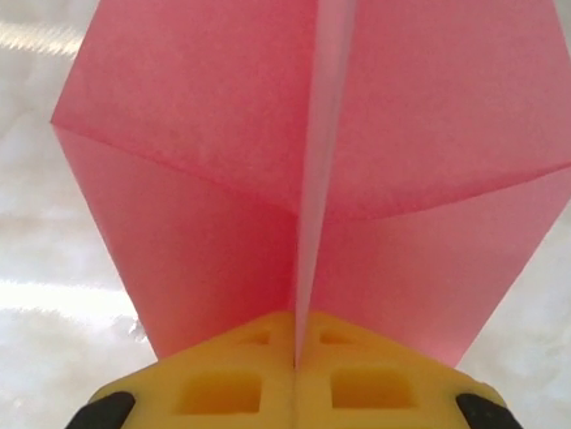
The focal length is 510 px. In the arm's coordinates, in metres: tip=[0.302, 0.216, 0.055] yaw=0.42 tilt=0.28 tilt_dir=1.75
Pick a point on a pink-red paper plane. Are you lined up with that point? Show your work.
Pink-red paper plane: at (215, 85)
Spot straight below the gripper: (284, 241)
Offset right in the image ≈ -0.017 m
Offset up in the image ≈ 0.043 m
Image right, in the arm's axes = (cos(yaw), sin(yaw)) = (cos(0.42), sin(0.42)) = (0.913, 0.408)
Image up, in the arm's axes = (-sin(yaw), cos(yaw)) = (-0.408, 0.913)
Move = offset right * image right + offset up * image up = -0.017 * (0.913, 0.408) + 0.043 * (-0.408, 0.913) = (-0.033, 0.032) m
Goal = tip + move = (0.302, 0.216) + (-0.033, 0.032) = (0.269, 0.248) m
Distance to move = sqrt((-0.033)^2 + 0.032^2) = 0.046 m
Lined up (within 0.02 m)? 0.046 >= 0.02, so no
